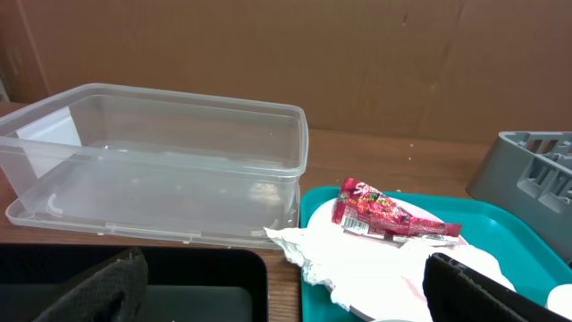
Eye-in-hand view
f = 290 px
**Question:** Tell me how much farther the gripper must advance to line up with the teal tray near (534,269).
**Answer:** 17.3 centimetres

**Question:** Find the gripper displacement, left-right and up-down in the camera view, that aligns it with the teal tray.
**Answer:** 28.7 centimetres right, 18.5 centimetres down

